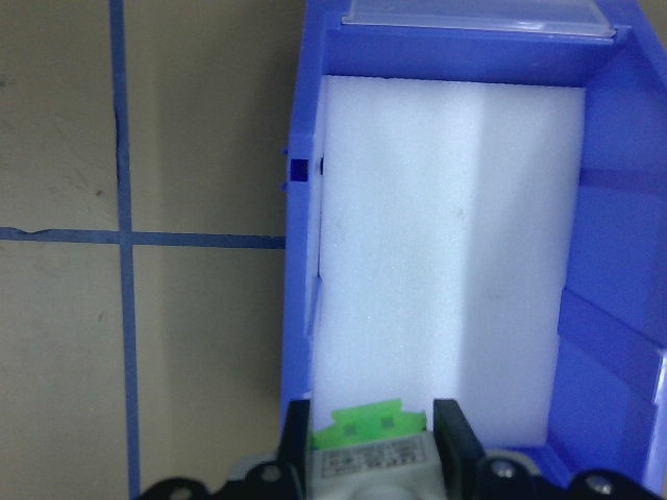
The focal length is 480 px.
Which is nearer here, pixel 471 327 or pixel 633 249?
pixel 633 249

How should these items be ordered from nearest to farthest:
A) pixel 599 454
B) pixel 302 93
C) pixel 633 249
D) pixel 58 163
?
pixel 302 93, pixel 633 249, pixel 599 454, pixel 58 163

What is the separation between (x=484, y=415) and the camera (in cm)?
38.6

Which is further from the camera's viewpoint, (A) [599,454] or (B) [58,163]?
(B) [58,163]

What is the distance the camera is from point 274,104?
0.35 metres

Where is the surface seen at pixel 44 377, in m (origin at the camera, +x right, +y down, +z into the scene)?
(-0.237, 0.104, 0.388)

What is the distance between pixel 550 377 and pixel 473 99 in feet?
0.73

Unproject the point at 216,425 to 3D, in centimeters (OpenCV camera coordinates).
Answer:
(-10.0, 14.5, 39.7)

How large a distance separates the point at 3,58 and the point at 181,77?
0.13 metres

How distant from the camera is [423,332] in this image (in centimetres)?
37.4

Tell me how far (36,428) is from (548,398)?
16.47 inches

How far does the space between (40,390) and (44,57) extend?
25.8cm

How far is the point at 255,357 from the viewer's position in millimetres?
385

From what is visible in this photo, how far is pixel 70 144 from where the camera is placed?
13.90 inches

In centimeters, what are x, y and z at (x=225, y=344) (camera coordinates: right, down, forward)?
(-8.9, 7.6, 38.3)

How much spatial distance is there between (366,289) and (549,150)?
16.8 cm

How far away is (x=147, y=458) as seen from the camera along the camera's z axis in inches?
15.84

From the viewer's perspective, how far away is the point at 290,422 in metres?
0.14

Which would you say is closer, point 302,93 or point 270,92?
point 302,93

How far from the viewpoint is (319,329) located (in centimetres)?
37.0

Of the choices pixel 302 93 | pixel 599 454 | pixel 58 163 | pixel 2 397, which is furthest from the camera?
pixel 2 397

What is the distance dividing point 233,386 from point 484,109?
287 millimetres

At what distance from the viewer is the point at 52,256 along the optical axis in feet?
1.21
